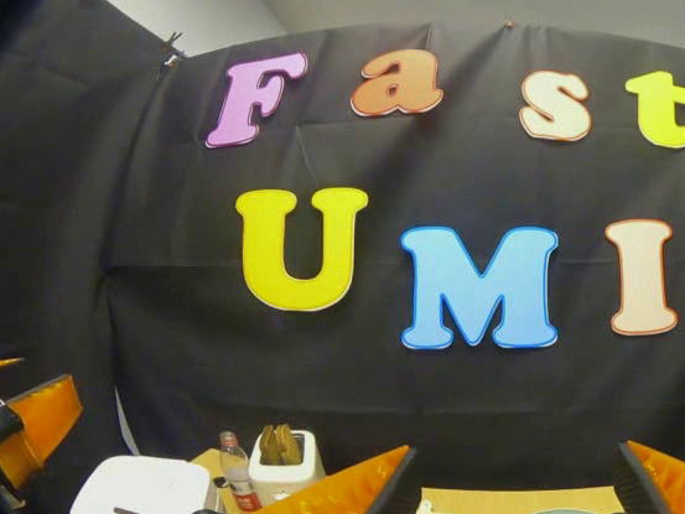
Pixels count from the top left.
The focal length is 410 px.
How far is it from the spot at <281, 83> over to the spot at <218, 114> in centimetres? Around 20 cm, point to point.
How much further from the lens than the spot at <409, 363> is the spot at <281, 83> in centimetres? By about 19 cm.
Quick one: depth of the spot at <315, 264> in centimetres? Looks like 94 cm.
